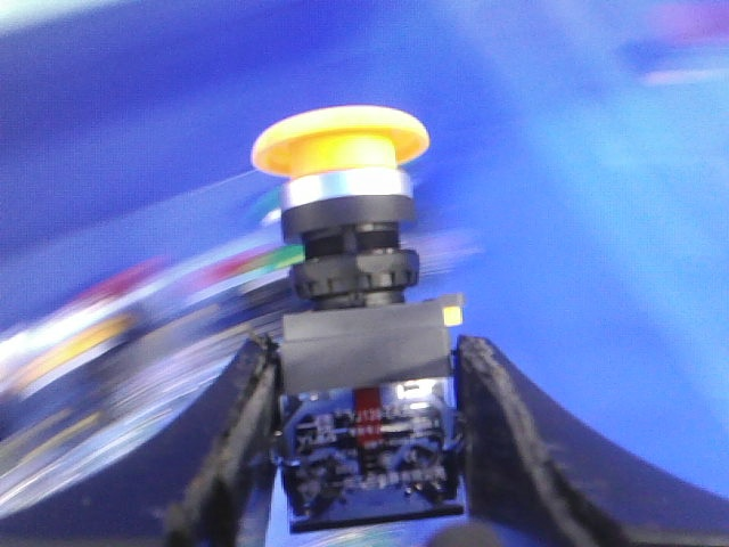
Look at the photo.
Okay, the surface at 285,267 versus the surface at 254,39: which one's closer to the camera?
The surface at 254,39, I think.
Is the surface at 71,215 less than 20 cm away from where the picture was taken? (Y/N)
N
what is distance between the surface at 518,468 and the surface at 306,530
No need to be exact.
Close to 5 cm.
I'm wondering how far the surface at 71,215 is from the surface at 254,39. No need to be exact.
~15 cm
